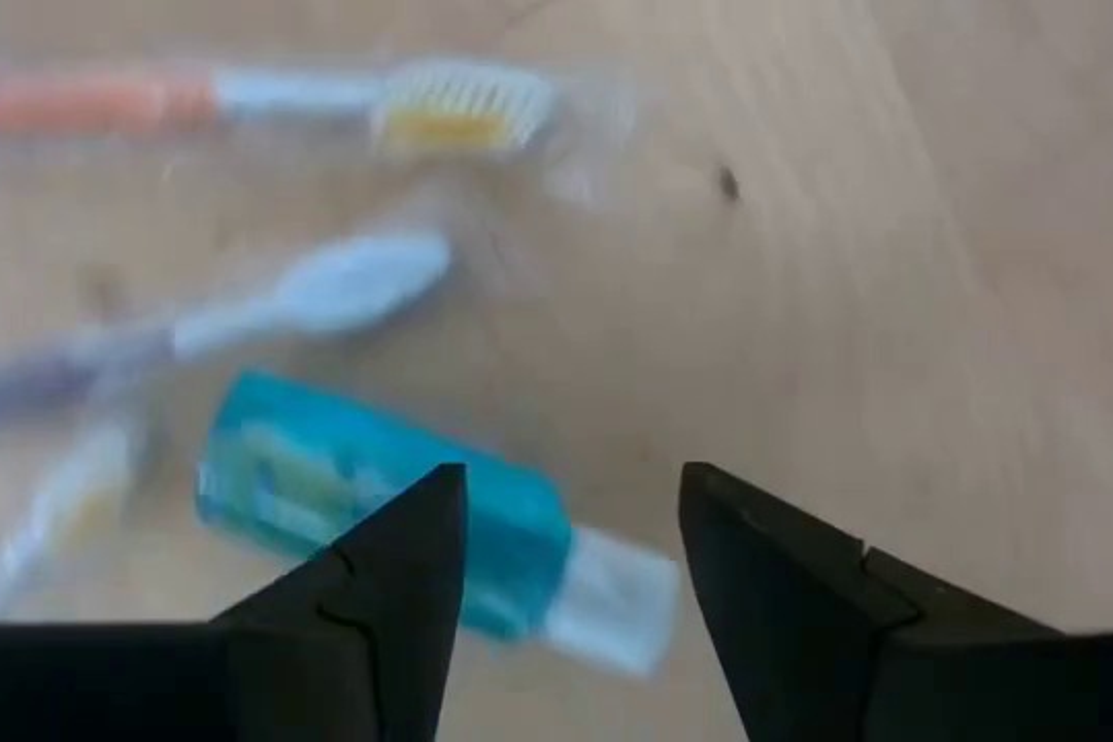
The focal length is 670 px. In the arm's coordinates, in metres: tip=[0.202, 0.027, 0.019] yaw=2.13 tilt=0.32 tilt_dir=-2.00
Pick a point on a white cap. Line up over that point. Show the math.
White cap: at (609, 625)
Going straight down, the gripper lands at: (585, 452)
Error right in the image ≈ 0.006 m
Error up in the image ≈ -0.037 m
Image right, in the arm's axes = (cos(yaw), sin(yaw)) = (cos(2.13), sin(2.13)) = (-0.531, 0.848)
Image up, in the arm's axes = (-sin(yaw), cos(yaw)) = (-0.848, -0.531)
Move = error right × image right + error up × image up = 0.006 × (-0.531, 0.848) + (-0.037) × (-0.848, -0.531) = (0.028, 0.025) m
New position = tip + move = (0.202, 0.027) + (0.028, 0.025) = (0.230, 0.052) m
Length of the move = √(0.028² + 0.025²) = 0.038 m
Lined up before the move (within 0.02 m)? 0.038 ≥ 0.02, so no
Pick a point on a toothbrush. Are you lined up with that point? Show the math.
Toothbrush: at (452, 106)
Going straight down, the gripper lands at: (585, 452)
Error right in the image ≈ -0.027 m
Error up in the image ≈ 0.069 m
Image right, in the arm's axes = (cos(yaw), sin(yaw)) = (cos(2.13), sin(2.13)) = (-0.531, 0.848)
Image up, in the arm's axes = (-sin(yaw), cos(yaw)) = (-0.848, -0.531)
Move = error right × image right + error up × image up = -0.027 × (-0.531, 0.848) + 0.069 × (-0.848, -0.531) = (-0.044, -0.060) m
New position = tip + move = (0.202, 0.027) + (-0.044, -0.060) = (0.158, -0.033) m
Length of the move = √((-0.044)² + (-0.060)²) = 0.074 m
Lined up (within 0.02 m)? 0.074 ≥ 0.02, so no
